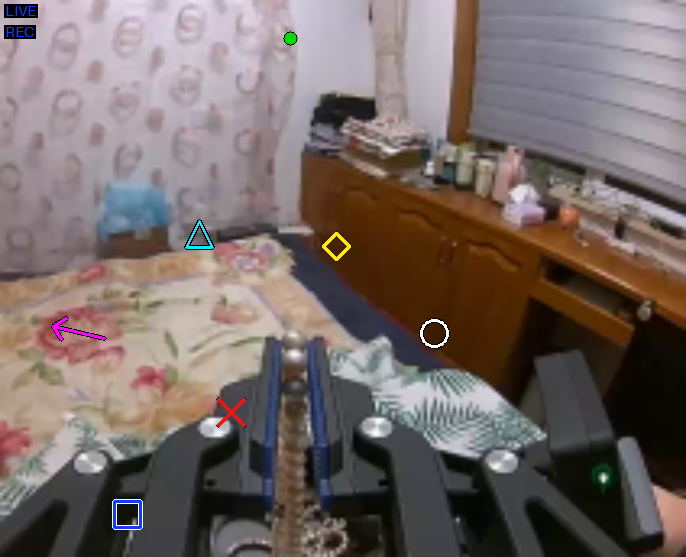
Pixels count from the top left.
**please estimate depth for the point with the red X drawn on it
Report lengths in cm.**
9 cm.

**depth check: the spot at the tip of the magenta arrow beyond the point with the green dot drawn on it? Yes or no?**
No.

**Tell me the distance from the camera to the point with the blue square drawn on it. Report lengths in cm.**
6 cm.

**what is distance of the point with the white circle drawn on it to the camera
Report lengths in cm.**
171 cm.

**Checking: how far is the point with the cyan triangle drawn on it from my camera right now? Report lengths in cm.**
206 cm.

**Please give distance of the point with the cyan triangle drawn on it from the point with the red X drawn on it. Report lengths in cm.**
212 cm.

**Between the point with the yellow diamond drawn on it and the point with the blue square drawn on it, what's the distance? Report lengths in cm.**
215 cm.

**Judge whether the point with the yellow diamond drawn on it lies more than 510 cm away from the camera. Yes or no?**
No.

